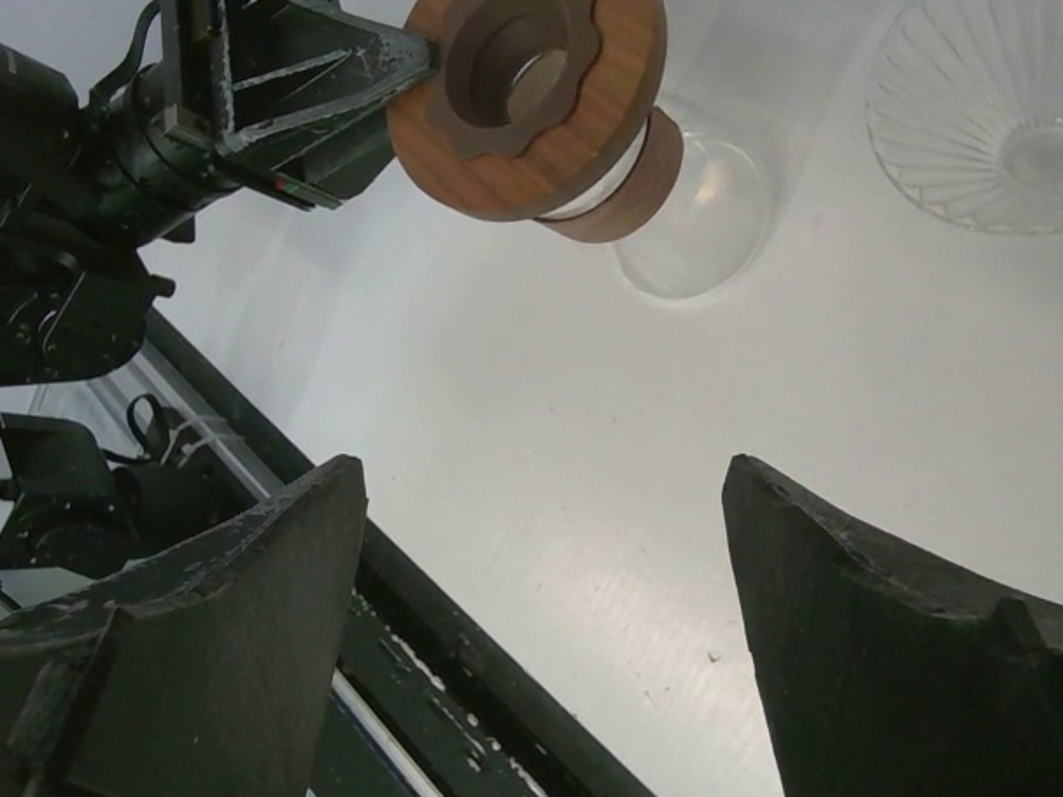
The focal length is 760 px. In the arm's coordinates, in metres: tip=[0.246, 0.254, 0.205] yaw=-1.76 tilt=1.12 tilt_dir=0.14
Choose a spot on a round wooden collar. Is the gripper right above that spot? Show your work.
Round wooden collar: pixel (501, 27)
Going straight down, the gripper lands at: (820, 477)
Error right in the picture ≈ -0.058 m
Error up in the picture ≈ 0.148 m
Picture right, in the arm's axes = (cos(yaw), sin(yaw)) = (cos(-1.76), sin(-1.76)) = (-0.188, -0.982)
Picture up, in the arm's axes = (-sin(yaw), cos(yaw)) = (0.982, -0.188)
Move = error right × picture right + error up × picture up = -0.058 × (-0.188, -0.982) + 0.148 × (0.982, -0.188) = (0.156, 0.029) m
New position = tip + move = (0.246, 0.254) + (0.156, 0.029) = (0.402, 0.283) m
Length of the move = √(0.156² + 0.029²) = 0.159 m
Lined up (within 0.02 m)? 0.159 ≥ 0.02, so no
